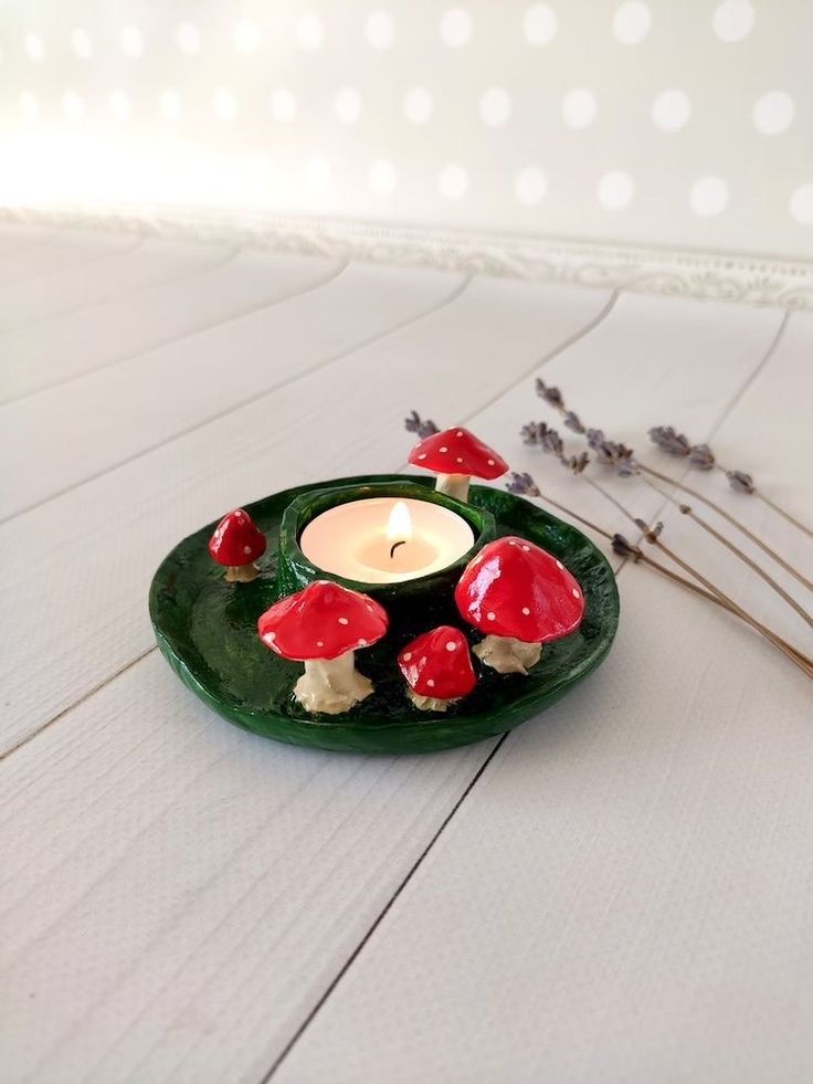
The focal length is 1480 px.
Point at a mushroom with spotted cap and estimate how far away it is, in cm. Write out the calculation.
Pixel: (325, 642)
Opposite edges: (314, 582), (339, 712)
Span in pixels = √((339 - 314)² + (712 - 582)²) = 132 px
Physical span ≈ 2.6 cm
Distance from the camera = focal length · physical span / span in pixels = 1480 · 2.6 / 132 = 29.2 cm
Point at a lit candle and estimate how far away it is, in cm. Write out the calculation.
Pixel: (386, 539)
Opposite edges: (299, 542), (472, 535)
Span in pixels = √((472 - 299)² + (542 - 535)²) = 173 px
Physical span ≈ 3.9 cm
Distance from the camera = focal length · physical span / span in pixels = 1480 · 3.9 / 173 = 33.4 cm
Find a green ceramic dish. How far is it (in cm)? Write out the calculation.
Pixel: (414, 607)
Opposite edges: (156, 633), (616, 623)
Span in pixels = √((616 - 156)² + (633 - 623)²) = 460 px
Physical span ≈ 9.9 cm
Distance from the camera = focal length · physical span / span in pixels = 1480 · 9.9 / 460 = 31.9 cm
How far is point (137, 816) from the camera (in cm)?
29.6
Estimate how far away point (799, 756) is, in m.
0.312
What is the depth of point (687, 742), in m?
0.316
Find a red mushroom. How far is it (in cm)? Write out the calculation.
Pixel: (517, 602)
Opposite edges: (511, 538), (525, 673)
Span in pixels = √((525 - 511)² + (673 - 538)²) = 136 px
Physical span ≈ 2.7 cm
Distance from the camera = focal length · physical span / span in pixels = 1480 · 2.7 / 136 = 29.4 cm
